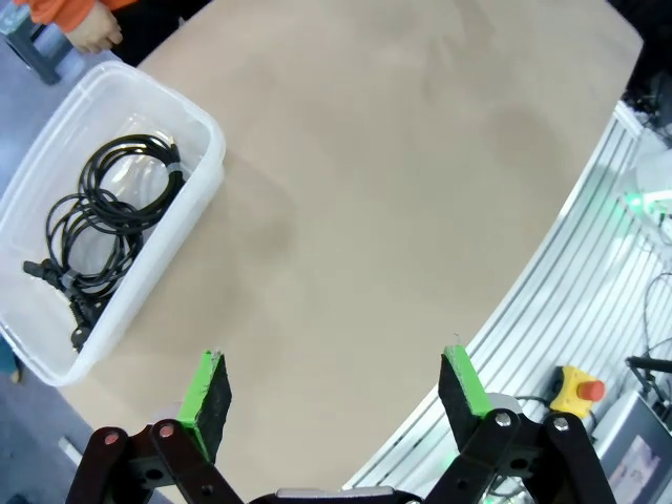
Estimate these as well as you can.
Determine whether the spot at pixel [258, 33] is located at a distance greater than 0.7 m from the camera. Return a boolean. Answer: False
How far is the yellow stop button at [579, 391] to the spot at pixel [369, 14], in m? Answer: 0.696 m.
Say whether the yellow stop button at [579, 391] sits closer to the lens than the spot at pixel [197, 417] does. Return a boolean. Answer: False
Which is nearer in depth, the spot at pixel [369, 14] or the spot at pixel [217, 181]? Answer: The spot at pixel [217, 181].
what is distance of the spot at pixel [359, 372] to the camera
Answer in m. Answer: 0.439 m.
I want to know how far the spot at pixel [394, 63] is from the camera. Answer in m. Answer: 0.476 m.
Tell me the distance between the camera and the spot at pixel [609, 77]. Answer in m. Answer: 0.502 m.
